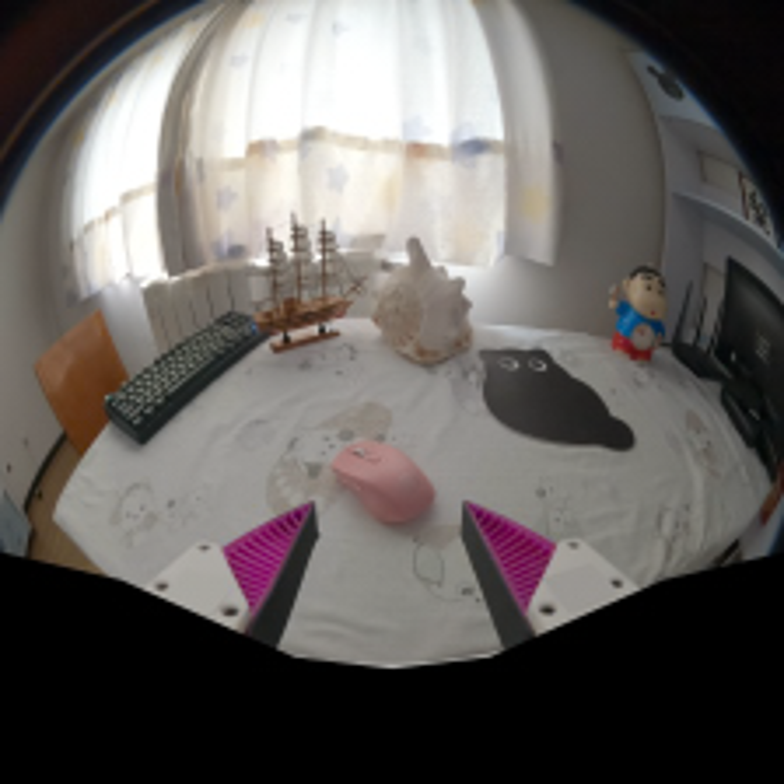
the small pink mouse width = 2.3 in
depth at the black keyboard at [152, 397] = 13.3 in
